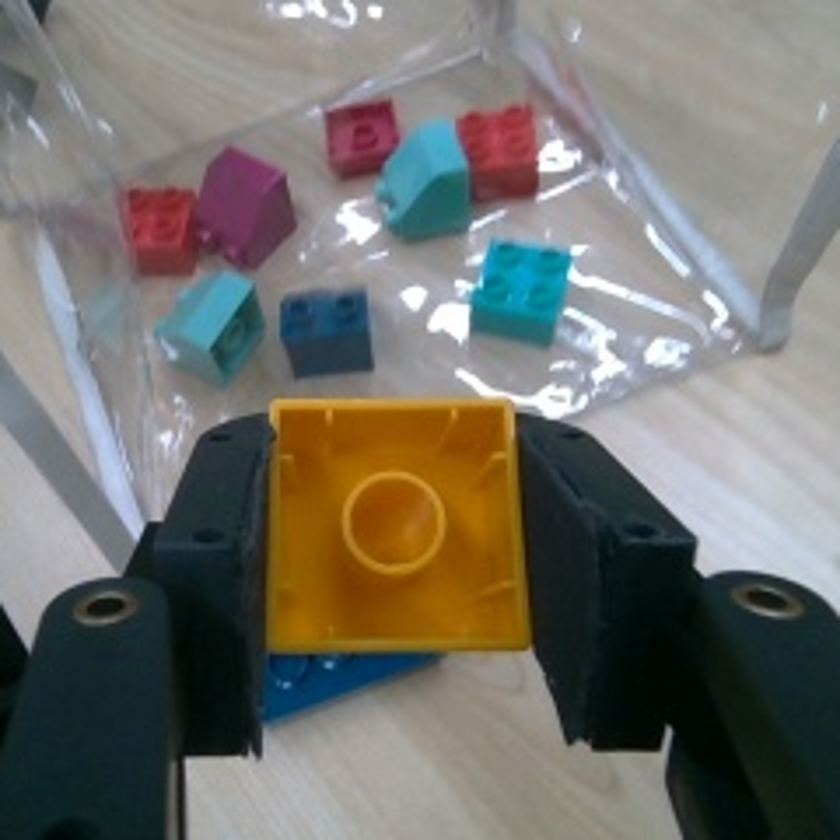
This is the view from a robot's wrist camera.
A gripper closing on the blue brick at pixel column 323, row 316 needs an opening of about 0.03 m.
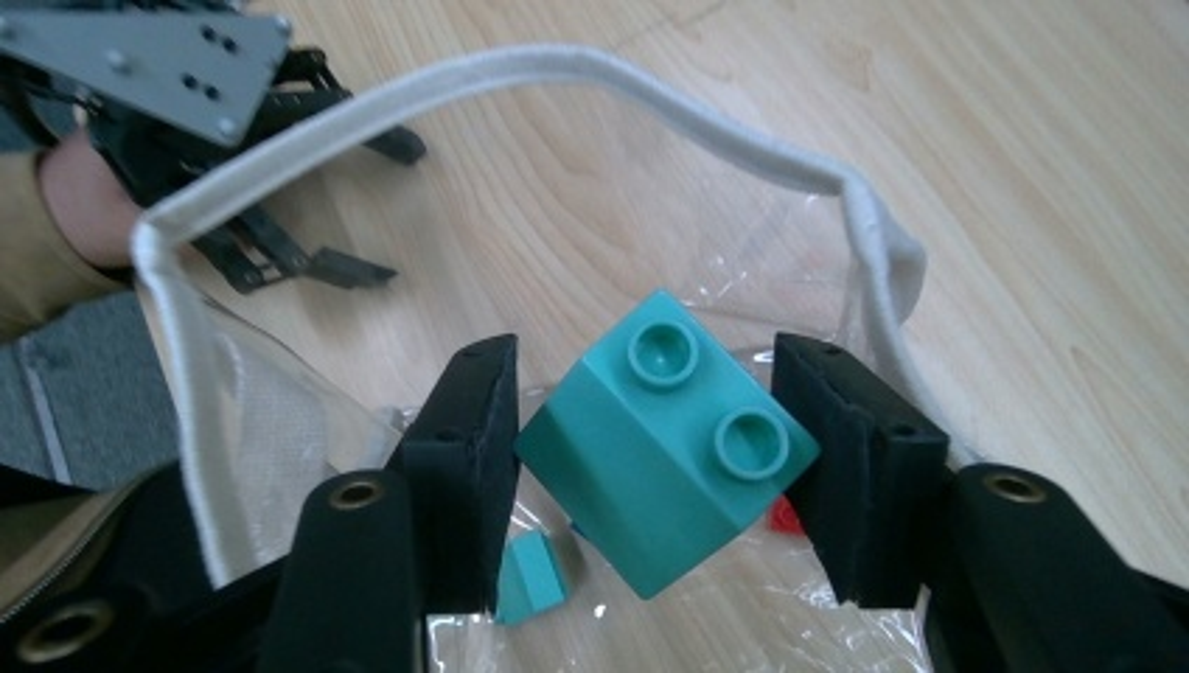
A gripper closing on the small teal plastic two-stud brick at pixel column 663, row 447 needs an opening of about 0.03 m.
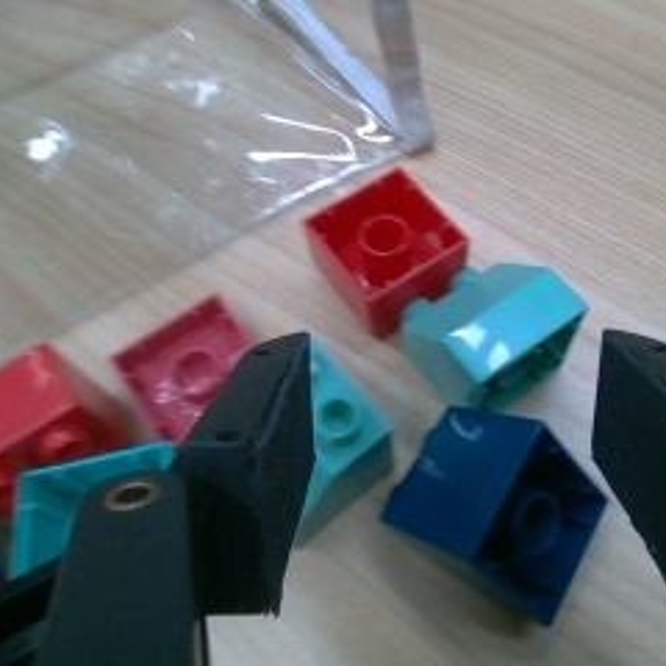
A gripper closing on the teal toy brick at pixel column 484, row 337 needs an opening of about 0.04 m.
